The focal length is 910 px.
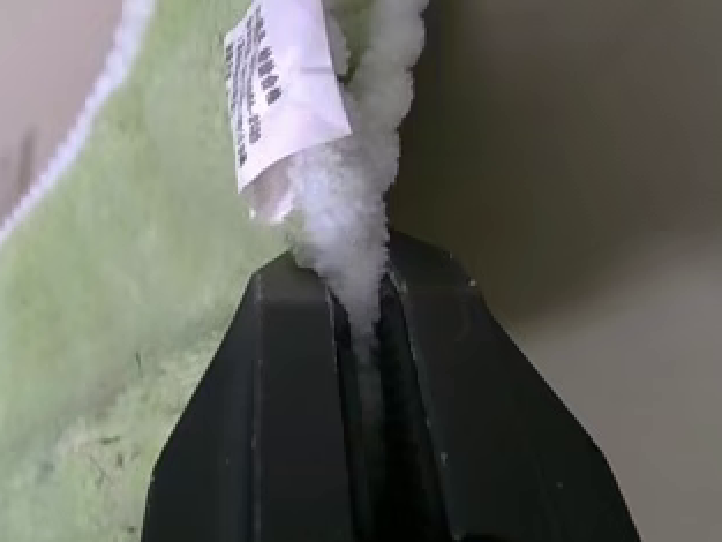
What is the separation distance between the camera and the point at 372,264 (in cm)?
8.2

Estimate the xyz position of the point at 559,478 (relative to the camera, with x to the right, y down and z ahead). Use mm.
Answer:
(14, 14, 67)

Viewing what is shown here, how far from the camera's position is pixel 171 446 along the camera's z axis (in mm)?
67

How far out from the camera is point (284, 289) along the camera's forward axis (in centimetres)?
7.8

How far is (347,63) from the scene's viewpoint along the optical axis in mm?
95

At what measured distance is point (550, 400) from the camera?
0.071 meters

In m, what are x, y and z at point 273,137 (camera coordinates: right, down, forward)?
(-0.009, -0.013, 0.089)

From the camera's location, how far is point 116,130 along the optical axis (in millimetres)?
158

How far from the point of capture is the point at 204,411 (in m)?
0.069

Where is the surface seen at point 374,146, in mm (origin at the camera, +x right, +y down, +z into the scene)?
(1, -12, 88)

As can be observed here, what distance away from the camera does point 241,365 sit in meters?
0.071

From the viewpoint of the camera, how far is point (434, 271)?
8.1cm
